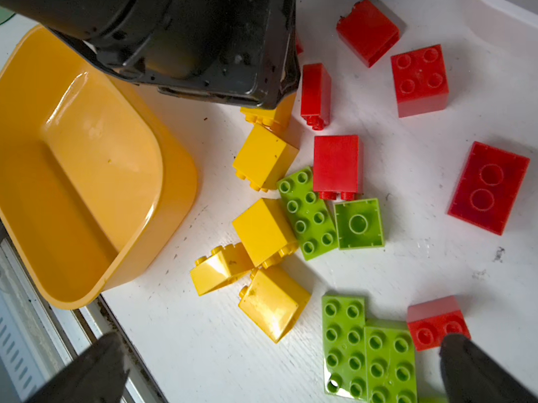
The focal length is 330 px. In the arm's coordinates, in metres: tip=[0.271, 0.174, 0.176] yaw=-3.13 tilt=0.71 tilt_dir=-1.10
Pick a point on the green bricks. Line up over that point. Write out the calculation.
Green bricks: at (389, 374)
Spot straight below the gripper: (354, 270)
Offset right in the image ≈ 0.022 m
Offset up in the image ≈ -0.059 m
Image right, in the arm's axes = (cos(yaw), sin(yaw)) = (cos(-3.13), sin(-3.13)) = (-1.000, -0.012)
Image up, in the arm's axes = (-sin(yaw), cos(yaw)) = (0.012, -1.000)
Move = offset right * image right + offset up * image up = 0.022 * (-1.000, -0.012) + (-0.059) * (0.012, -1.000) = (-0.023, 0.059) m
New position = tip + move = (0.271, 0.174) + (-0.023, 0.059) = (0.248, 0.233) m
Distance to move = sqrt((-0.023)^2 + 0.059^2) = 0.063 m
Lined up before the move (within 0.02 m)? 0.063 >= 0.02, so no
